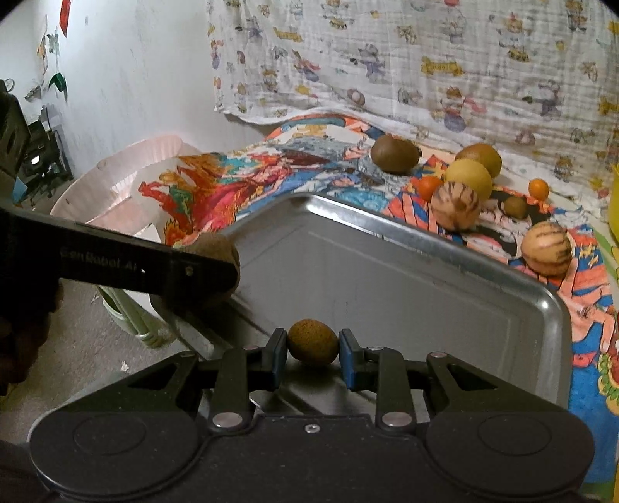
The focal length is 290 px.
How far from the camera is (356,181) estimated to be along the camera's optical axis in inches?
13.99

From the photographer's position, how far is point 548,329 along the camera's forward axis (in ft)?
0.548

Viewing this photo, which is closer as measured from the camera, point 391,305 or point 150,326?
point 391,305

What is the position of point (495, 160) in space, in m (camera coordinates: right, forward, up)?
(0.259, 0.332, 0.151)

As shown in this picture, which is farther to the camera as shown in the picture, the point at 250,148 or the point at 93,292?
the point at 93,292

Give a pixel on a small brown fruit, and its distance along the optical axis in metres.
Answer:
[312, 341], 0.137 metres

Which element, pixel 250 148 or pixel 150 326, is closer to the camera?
pixel 250 148

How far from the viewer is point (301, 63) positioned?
481 millimetres

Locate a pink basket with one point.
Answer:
(128, 182)

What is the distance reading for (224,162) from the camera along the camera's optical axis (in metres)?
0.382

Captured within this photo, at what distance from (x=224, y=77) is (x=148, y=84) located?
472 mm

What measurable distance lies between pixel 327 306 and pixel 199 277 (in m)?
0.102

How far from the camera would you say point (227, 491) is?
0.117ft

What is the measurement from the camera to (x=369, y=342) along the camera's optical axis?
18.4 cm

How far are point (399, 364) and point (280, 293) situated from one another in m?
0.147

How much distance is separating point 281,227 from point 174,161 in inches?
6.66

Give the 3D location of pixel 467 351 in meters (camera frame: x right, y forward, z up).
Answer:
(0.105, 0.170, -0.057)

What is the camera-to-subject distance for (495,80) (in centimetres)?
31.4

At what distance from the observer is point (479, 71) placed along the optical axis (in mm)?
320
